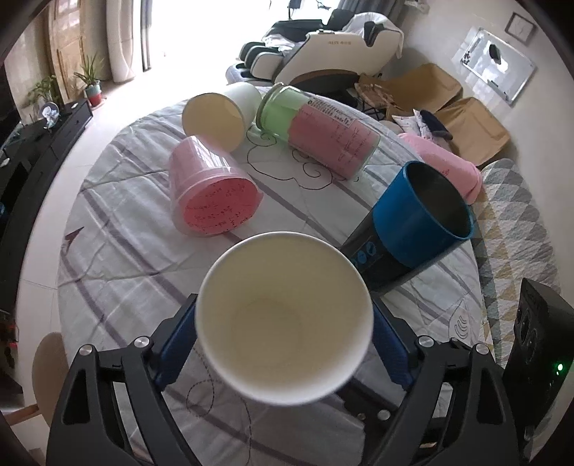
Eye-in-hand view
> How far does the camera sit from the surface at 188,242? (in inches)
Approximately 6.7 inches.
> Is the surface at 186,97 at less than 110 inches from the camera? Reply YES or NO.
YES.
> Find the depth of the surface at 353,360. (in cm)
Around 7.8 centimeters.
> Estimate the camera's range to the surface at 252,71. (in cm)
About 126.5 centimeters from the camera.
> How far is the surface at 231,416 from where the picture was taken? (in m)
Estimated at 0.116 meters.
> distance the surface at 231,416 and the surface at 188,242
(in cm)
roughly 14.1 centimeters
